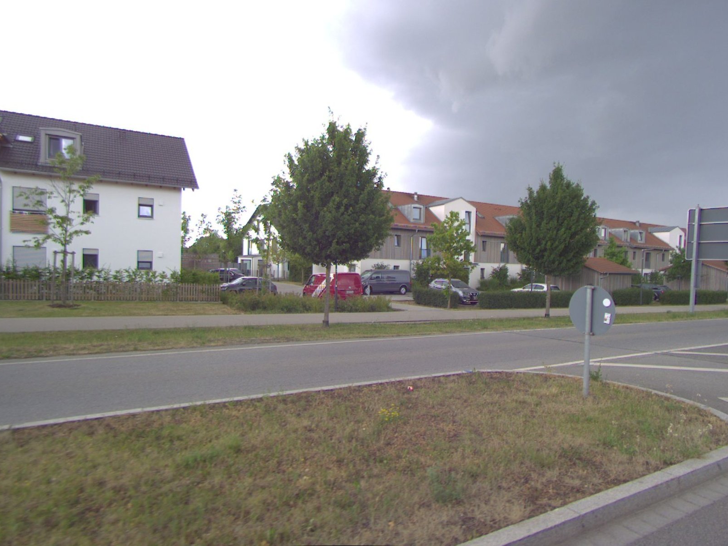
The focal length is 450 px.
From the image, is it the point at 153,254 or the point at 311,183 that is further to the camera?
the point at 153,254

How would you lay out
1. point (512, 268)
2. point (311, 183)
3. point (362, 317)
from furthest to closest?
point (512, 268) → point (362, 317) → point (311, 183)

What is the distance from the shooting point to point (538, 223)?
68.1ft

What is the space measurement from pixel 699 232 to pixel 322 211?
23.9 metres

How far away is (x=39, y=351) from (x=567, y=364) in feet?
30.0

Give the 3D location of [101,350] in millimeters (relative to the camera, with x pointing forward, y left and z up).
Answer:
(7919, 4741, -1336)

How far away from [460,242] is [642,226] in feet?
193

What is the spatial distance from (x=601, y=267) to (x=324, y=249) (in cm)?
2835

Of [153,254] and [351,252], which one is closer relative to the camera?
[351,252]

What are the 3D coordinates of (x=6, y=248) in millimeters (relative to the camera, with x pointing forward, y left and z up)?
(21938, 18029, 1175)

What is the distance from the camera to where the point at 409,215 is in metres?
44.1

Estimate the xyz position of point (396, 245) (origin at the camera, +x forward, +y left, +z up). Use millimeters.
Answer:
(43244, -3164, 2534)

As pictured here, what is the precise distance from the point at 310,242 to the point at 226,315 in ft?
15.7

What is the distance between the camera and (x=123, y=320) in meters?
14.6

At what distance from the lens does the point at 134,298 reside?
20.7 meters

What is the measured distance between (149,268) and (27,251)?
5799 millimetres

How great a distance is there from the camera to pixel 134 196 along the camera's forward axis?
980 inches

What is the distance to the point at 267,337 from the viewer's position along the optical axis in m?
9.98

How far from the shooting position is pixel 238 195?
105 feet

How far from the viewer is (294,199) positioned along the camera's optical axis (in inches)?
563

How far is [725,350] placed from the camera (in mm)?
9800

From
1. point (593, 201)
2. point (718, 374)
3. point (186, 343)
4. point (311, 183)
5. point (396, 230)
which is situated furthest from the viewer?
point (396, 230)

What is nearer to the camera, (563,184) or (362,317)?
(362,317)
